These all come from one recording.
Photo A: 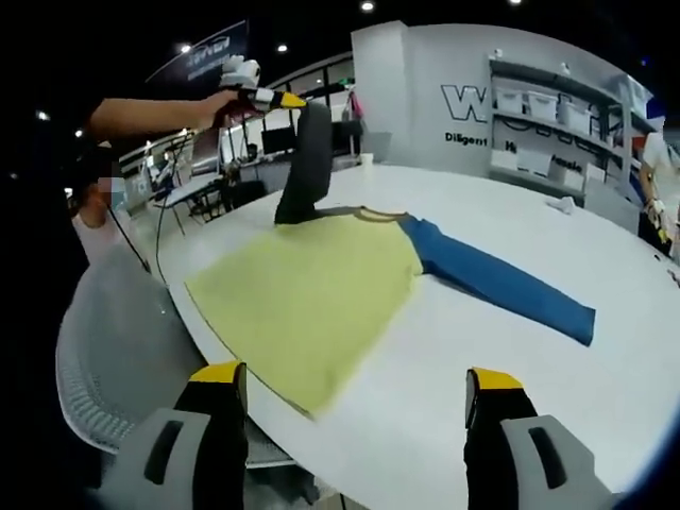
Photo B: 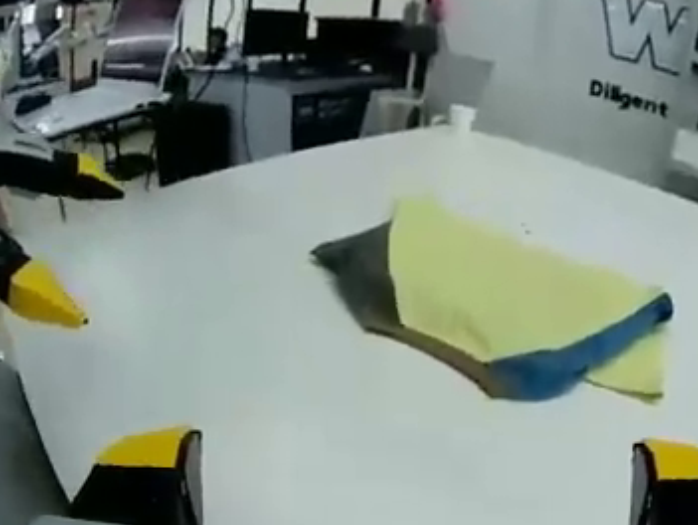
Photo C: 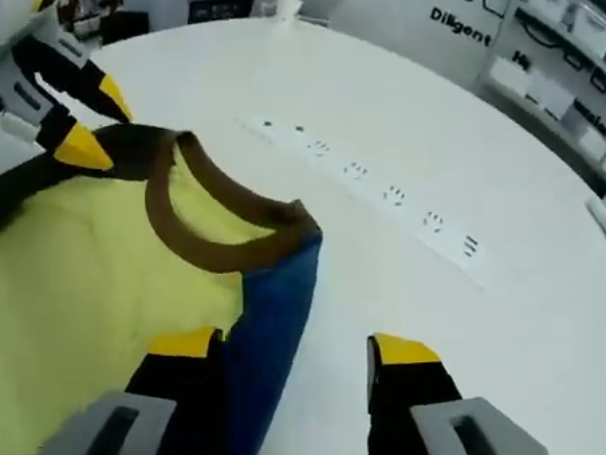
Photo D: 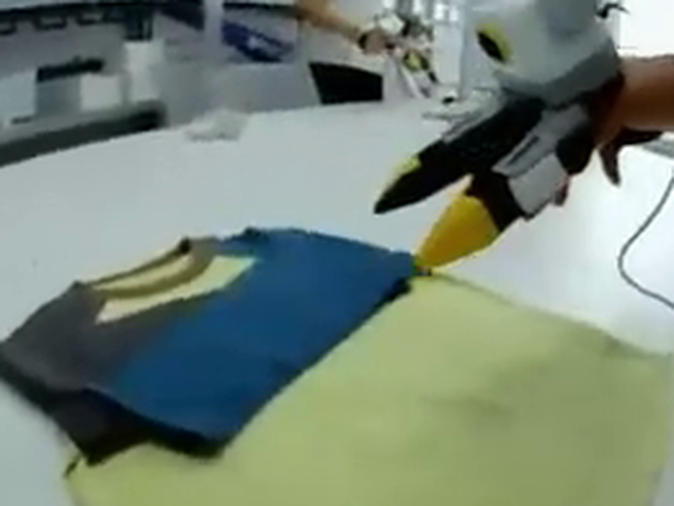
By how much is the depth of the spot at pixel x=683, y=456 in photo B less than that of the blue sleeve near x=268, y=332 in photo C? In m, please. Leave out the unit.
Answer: 0.057
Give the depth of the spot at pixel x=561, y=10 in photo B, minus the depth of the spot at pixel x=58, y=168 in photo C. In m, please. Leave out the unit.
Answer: 1.914
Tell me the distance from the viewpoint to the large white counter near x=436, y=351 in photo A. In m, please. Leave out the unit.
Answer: 0.212
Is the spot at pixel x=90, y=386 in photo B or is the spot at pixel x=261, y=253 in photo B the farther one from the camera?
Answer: spot at pixel x=261, y=253 in photo B
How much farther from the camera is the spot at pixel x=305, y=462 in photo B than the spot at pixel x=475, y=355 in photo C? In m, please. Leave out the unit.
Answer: 0.086
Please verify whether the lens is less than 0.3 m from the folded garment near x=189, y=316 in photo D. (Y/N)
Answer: N.
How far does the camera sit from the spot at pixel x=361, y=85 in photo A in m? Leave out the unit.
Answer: 2.163
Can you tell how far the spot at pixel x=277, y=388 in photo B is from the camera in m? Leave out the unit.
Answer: 0.296
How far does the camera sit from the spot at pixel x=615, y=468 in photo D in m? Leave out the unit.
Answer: 0.264
